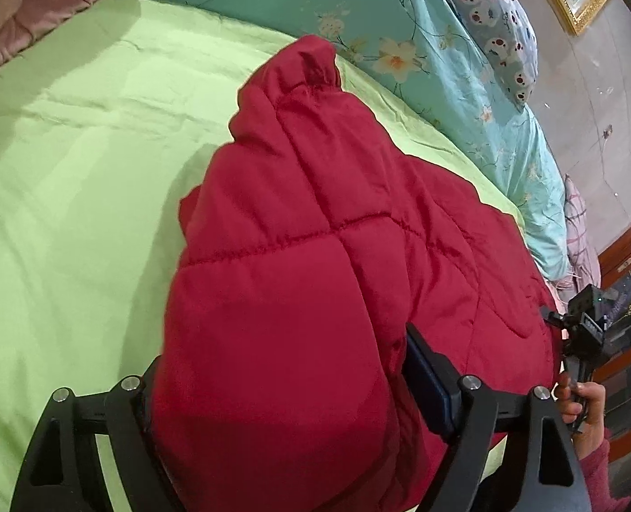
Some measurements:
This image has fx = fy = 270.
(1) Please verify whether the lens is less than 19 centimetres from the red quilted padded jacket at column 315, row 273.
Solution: Yes
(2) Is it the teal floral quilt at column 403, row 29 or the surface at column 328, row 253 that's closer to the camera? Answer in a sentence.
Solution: In the comparison between the teal floral quilt at column 403, row 29 and the surface at column 328, row 253, the closer to the camera is the surface at column 328, row 253.
